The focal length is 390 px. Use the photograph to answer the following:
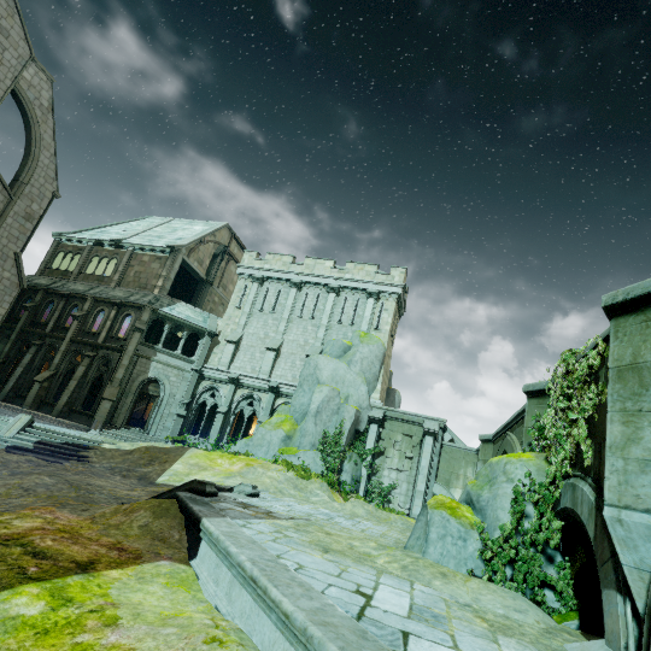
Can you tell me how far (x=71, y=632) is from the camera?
171 inches

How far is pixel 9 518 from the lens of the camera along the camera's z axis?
7.78m

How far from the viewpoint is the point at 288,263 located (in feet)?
105

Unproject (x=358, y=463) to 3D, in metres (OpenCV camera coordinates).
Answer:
(2.06, 8.58, 23.32)

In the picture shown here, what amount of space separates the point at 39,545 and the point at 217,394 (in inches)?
892

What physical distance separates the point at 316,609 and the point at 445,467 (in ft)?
69.1

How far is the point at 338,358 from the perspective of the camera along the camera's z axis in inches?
1051

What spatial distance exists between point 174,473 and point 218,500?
7.97 meters

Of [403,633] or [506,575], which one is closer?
[403,633]

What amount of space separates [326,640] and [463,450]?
22022mm

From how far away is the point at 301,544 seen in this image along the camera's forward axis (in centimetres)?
748

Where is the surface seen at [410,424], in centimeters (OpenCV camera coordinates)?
(545, 641, 2419)

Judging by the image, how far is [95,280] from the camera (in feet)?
108

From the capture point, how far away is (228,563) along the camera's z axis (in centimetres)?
573

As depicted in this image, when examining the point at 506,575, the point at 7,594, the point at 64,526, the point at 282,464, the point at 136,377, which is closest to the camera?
the point at 7,594

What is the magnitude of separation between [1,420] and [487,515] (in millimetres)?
20860

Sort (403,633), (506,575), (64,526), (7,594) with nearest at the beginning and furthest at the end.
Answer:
(403,633)
(7,594)
(506,575)
(64,526)

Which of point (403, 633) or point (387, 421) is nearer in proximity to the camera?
point (403, 633)

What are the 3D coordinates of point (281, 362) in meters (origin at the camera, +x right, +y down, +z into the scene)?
(-3.22, 2.78, 28.45)

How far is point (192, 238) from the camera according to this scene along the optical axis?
3364 centimetres

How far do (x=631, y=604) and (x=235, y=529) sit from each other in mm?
6027

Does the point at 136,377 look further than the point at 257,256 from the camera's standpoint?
No

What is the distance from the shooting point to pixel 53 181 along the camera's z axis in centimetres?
2677
